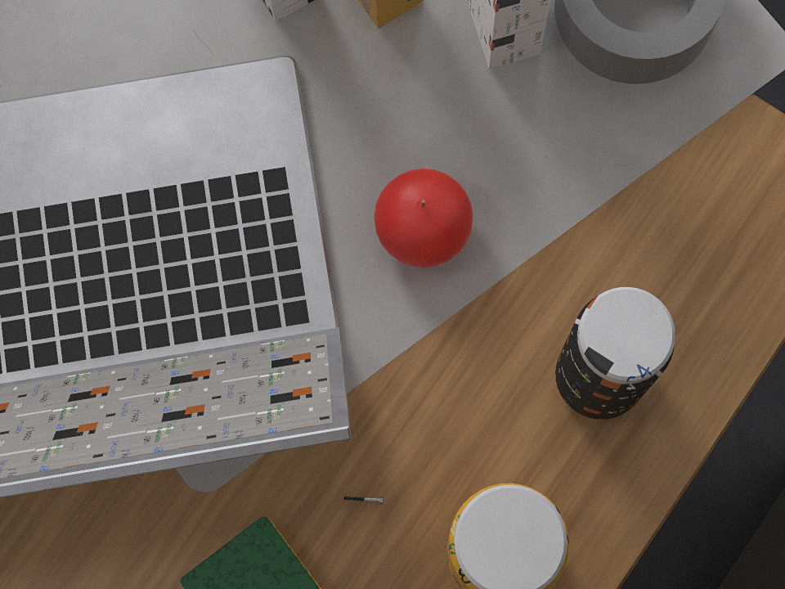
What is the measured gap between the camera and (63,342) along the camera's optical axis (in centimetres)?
104.8

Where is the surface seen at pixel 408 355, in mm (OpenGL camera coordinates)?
(11, -41, -1055)

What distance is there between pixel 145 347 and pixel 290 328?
0.322ft

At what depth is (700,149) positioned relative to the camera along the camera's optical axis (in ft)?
3.55

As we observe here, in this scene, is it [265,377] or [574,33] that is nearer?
[265,377]

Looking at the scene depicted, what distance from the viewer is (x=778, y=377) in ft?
6.02

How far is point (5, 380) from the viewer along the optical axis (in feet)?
3.43

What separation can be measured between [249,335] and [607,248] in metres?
0.25

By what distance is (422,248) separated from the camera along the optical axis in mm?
1019

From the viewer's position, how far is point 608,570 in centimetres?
102.1

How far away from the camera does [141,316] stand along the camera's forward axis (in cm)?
105.2

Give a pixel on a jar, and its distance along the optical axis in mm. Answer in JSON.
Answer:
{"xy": [508, 540], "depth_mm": 901}

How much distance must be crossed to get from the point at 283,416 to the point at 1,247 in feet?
0.92

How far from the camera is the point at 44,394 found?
3.300 ft

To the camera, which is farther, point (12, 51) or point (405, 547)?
point (12, 51)

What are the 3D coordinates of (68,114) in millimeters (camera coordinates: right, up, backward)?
(-226, 126, -1085)

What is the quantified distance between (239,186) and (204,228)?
3.8 centimetres
